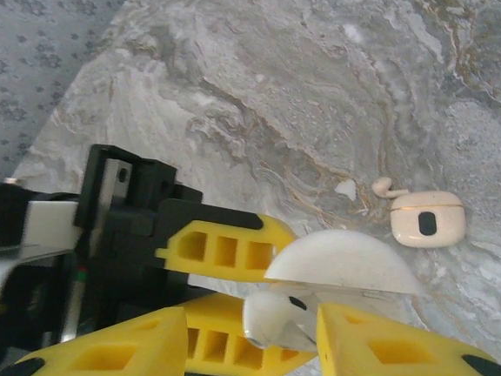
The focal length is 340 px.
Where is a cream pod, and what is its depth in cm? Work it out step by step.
Location: (427, 218)
Opposite edges: (409, 246), (422, 191)
Span in pixels = sqrt((422 - 409)^2 + (246 - 191)^2) = 57 px
Physical span ≈ 4.6 cm
Depth = focal length * physical span / span in pixels = 340 * 4.6 / 57 = 27.4 cm
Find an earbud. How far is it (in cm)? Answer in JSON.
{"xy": [381, 185], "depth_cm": 29.9}
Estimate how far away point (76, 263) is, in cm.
13.1
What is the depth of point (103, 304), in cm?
12.5
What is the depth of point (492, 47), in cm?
30.2
